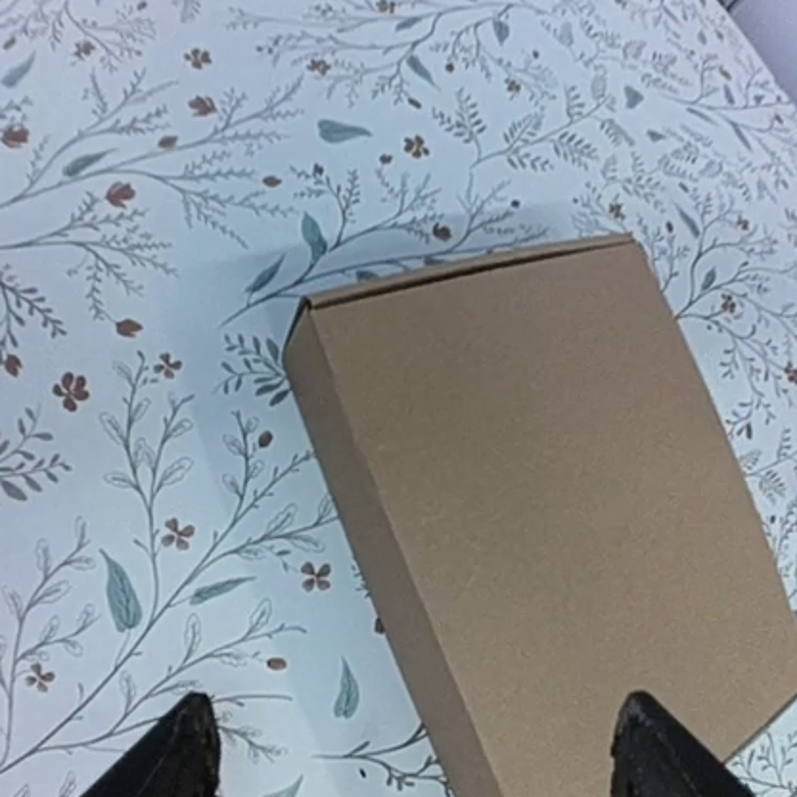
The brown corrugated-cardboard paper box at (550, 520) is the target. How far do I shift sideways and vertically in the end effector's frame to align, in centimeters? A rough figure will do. To line the gripper up with the brown corrugated-cardboard paper box at (550, 520) in its own frame, it should move 5 cm right and 6 cm down.
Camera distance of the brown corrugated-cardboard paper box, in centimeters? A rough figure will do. Looks like 25 cm.
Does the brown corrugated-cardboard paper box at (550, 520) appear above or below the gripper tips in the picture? In the picture, the brown corrugated-cardboard paper box at (550, 520) is above the gripper tips.
